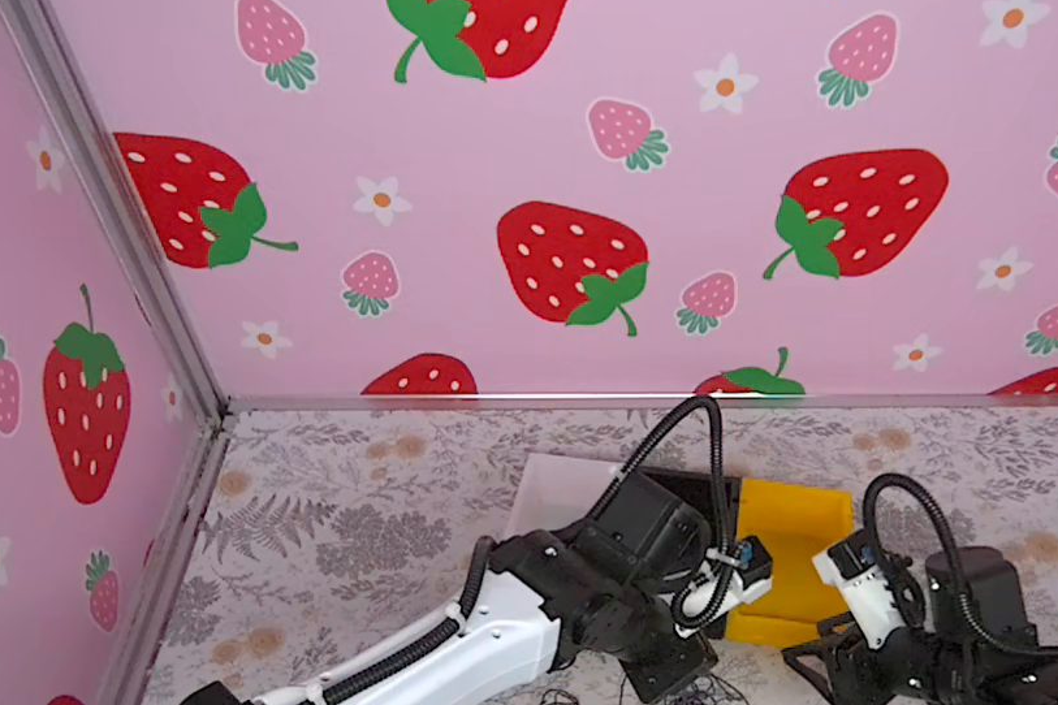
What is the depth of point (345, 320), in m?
1.17
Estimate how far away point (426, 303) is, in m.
1.16
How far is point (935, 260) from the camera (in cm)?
110.8
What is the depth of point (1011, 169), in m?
1.03
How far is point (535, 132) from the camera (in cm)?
98.9
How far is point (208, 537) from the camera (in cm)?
110.3
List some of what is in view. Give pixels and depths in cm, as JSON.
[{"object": "white plastic bin", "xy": [558, 485], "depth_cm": 108.4}]
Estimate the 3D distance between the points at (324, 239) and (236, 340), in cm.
20.4
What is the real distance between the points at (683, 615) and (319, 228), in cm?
65.7
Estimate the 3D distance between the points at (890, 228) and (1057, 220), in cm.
18.5
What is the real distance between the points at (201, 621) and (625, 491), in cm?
59.7
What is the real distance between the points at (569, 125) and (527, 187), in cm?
8.5
